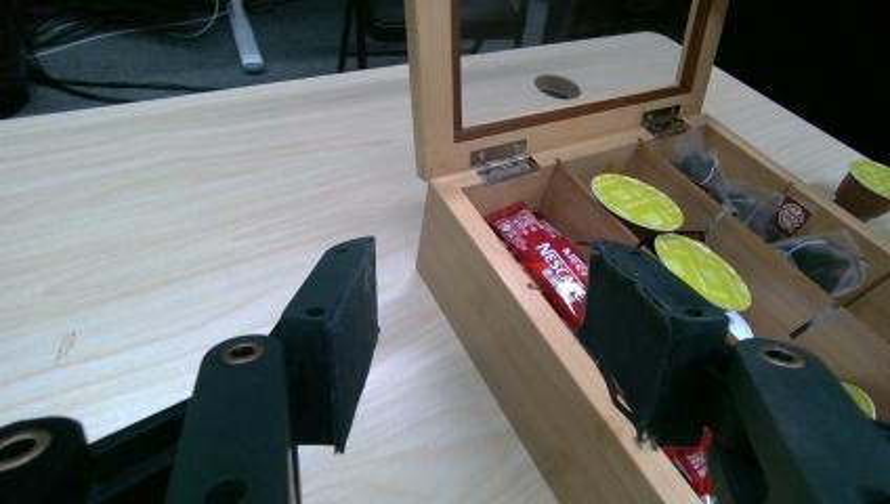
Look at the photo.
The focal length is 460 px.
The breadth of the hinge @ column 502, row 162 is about 2.0 centimetres.
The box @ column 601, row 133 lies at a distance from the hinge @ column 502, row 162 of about 7.7 centimetres.
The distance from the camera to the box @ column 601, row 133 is 28.8 centimetres.
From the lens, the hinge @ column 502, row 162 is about 25.7 centimetres away.
